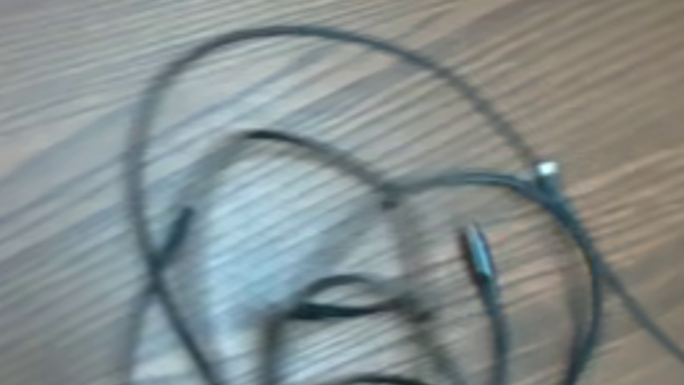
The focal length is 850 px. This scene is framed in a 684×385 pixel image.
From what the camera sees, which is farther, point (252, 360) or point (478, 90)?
point (478, 90)

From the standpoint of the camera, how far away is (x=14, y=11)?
0.429 m

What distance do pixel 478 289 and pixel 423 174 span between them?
0.225ft

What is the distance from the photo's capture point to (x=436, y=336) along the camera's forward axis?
1.454ft

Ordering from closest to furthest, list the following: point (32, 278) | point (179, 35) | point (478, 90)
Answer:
1. point (32, 278)
2. point (179, 35)
3. point (478, 90)

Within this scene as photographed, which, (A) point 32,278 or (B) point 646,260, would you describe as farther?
(B) point 646,260

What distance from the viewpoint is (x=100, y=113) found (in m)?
0.428

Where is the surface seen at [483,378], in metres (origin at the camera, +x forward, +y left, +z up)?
(0.444, -0.076, -0.099)

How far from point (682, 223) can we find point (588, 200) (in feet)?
0.212

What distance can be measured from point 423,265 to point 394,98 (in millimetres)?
92

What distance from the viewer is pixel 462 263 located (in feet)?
1.487

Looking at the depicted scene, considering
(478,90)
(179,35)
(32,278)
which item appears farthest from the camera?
(478,90)

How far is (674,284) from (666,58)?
140 millimetres

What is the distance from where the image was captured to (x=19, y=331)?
403 millimetres

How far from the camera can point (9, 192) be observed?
413 millimetres

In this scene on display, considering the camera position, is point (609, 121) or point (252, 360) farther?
point (609, 121)

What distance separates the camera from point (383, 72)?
46.4 cm

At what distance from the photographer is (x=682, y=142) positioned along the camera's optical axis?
49.8 cm

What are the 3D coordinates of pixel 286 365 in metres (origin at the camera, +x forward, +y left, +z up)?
(0.425, 0.025, -0.085)

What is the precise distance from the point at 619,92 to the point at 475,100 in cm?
9.4

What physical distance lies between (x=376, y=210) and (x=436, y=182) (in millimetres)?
38

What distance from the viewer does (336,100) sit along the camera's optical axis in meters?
0.455

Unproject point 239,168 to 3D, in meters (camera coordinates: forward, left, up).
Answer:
(0.438, 0.049, 0.012)
